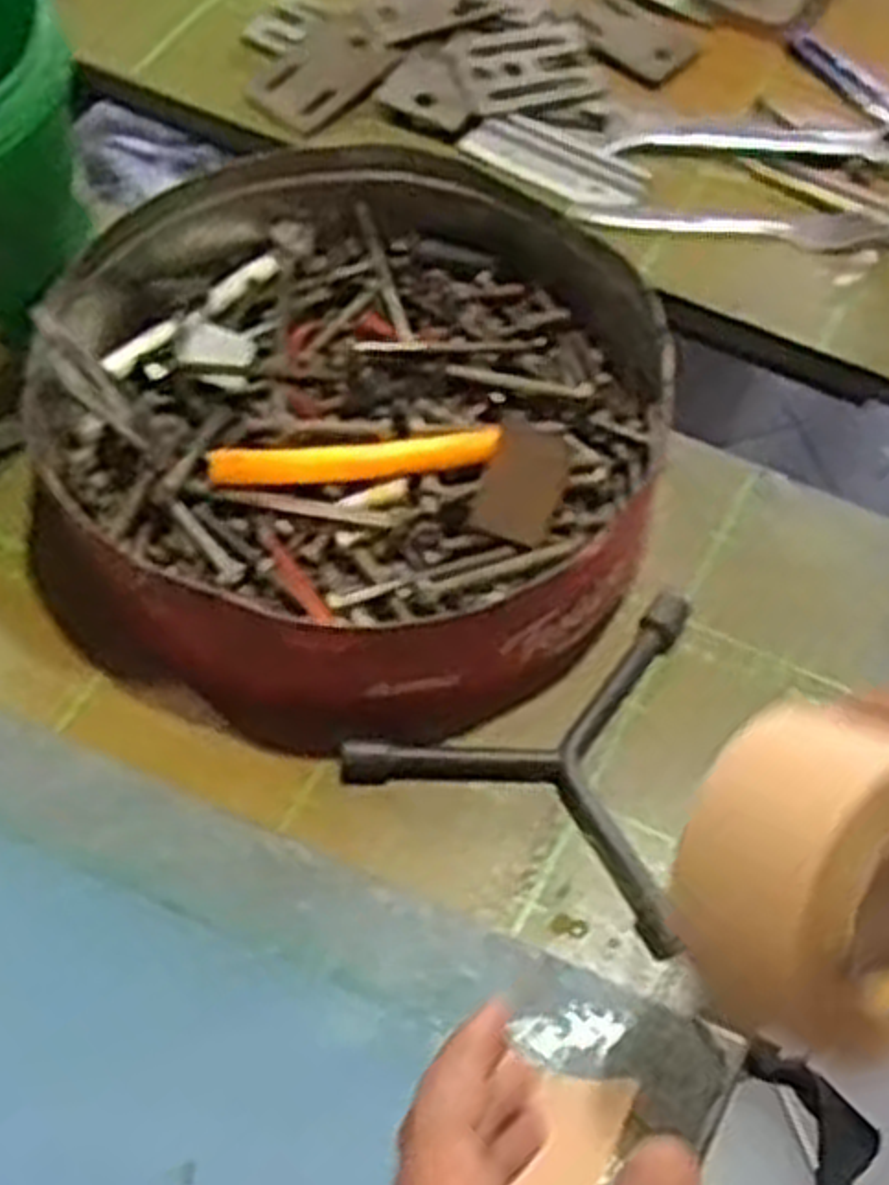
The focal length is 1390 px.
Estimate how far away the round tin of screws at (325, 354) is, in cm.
61.3
